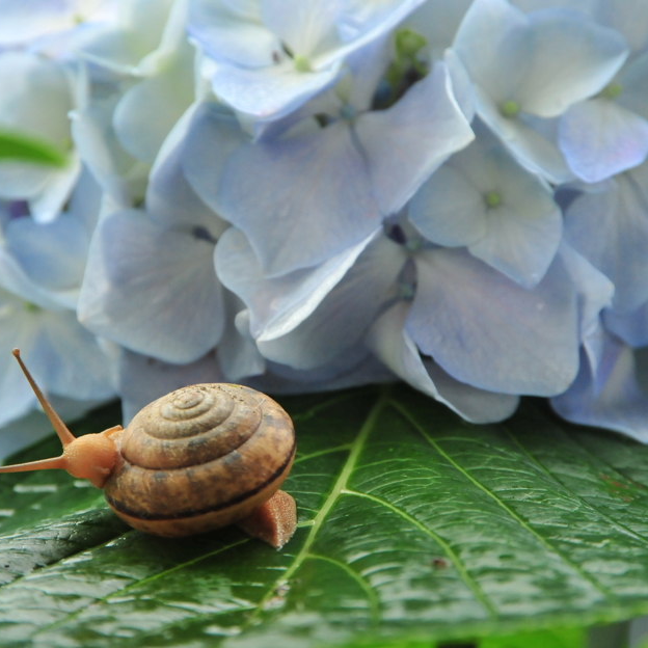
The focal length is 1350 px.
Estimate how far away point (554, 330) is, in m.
0.151
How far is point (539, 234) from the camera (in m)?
0.149
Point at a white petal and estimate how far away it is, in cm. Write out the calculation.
Position in the image: (494, 325)
Edge pixels: (417, 290), (577, 361)
Size in the image = sqrt((577 - 417)^2 + (361 - 290)^2) = 175 px
Actual size ≈ 2.0 cm
Distance = focal length * actual size / size in the image = 1350 * 2.0 / 175 = 15.4 cm
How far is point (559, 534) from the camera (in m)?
0.131
